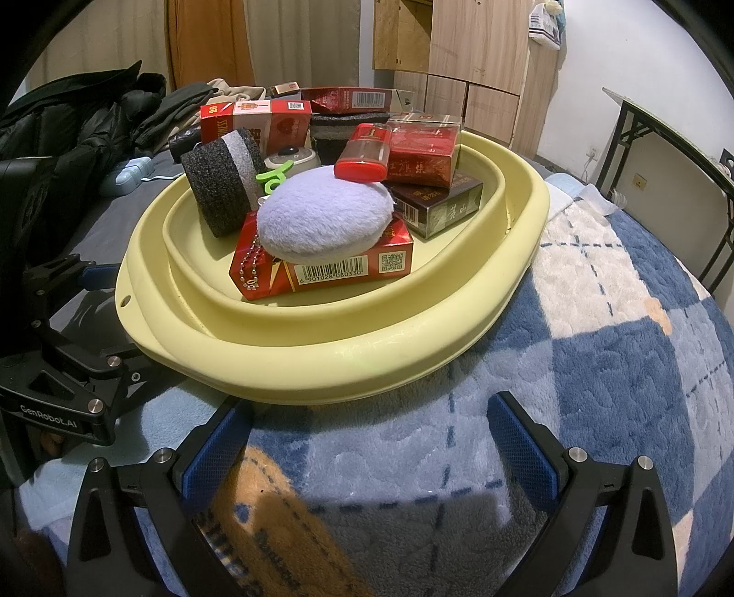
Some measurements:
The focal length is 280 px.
The distance from the camera to the spot at (429, 254) is 15 cm.
The spot at (267, 244) lies at roughly 10 cm from the camera.
The difference in camera distance, the spot at (567, 141) minus the spot at (368, 418), is 114 cm.
From the viewpoint of this photo, the spot at (191, 407) is 10 cm away.
